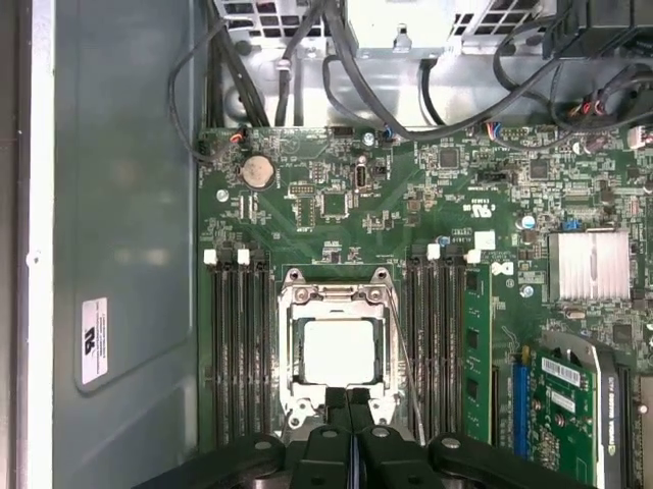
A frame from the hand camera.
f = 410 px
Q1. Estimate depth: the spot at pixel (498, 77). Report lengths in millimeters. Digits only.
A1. 249

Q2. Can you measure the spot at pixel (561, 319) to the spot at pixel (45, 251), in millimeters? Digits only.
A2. 275

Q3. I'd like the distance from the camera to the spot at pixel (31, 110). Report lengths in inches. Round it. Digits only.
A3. 4

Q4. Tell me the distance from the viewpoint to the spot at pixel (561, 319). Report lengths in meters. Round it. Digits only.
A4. 0.26

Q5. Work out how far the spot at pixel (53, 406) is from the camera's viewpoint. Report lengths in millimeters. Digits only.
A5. 113

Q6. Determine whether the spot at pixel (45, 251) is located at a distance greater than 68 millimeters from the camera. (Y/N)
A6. Y.

